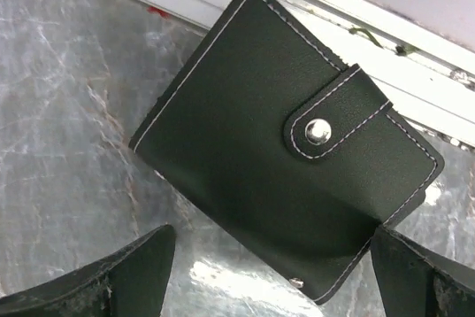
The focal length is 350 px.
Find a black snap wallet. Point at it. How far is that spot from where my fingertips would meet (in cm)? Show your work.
Where the fingertips would meet: at (270, 233), depth ≈ 14.9 cm
Black snap wallet: at (275, 135), depth ≈ 12.8 cm
Ahead = object depth − fingertip depth = 12.8 − 14.9 = -2.1 cm
Right of the fingertips ≈ 0.2 cm
Down from the fingertips ≈ -3.8 cm
Total distance = √(ahead² + right² + down²) = √((-2.1)² + 0.2² + (-3.8)²) = 4.3 cm
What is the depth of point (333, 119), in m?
0.126
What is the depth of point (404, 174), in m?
0.134
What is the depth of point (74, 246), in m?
0.154
